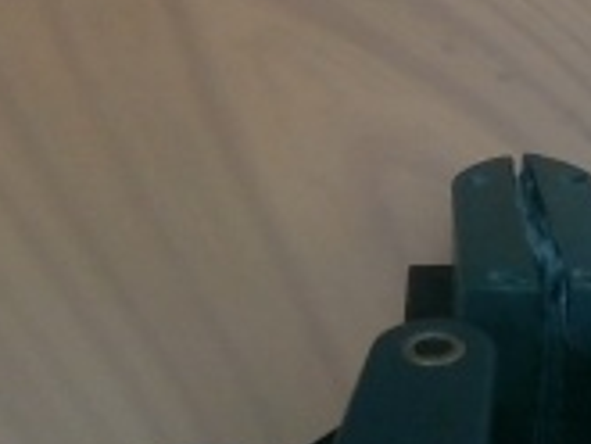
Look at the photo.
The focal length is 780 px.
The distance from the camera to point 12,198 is 150mm.
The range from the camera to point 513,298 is 75mm.
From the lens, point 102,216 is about 144mm away.
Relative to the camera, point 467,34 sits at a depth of 133mm.
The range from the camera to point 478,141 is 128mm.
